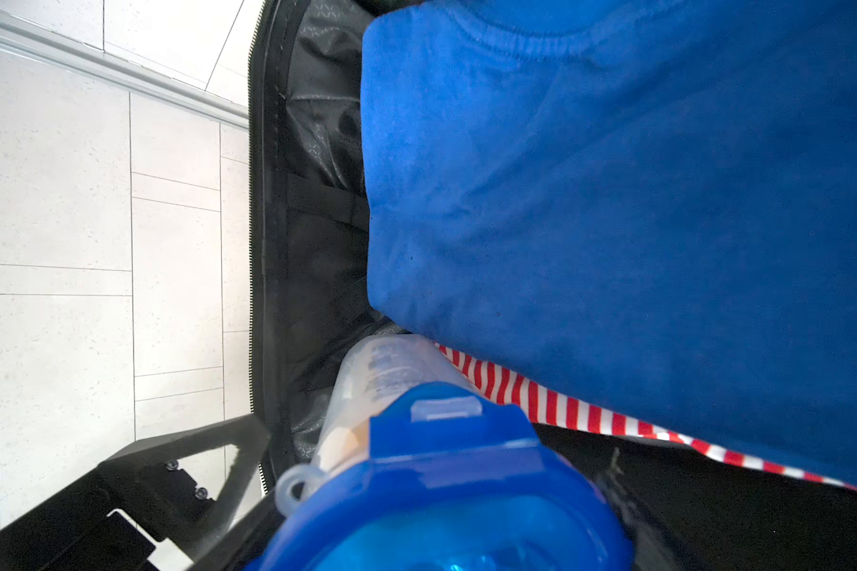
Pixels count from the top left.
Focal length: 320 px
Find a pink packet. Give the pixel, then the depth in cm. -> I can't see the pink packet here.
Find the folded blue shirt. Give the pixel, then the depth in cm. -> (643,197), 10.3 centimetres
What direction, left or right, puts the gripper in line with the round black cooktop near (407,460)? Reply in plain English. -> I can't find the round black cooktop in this picture.
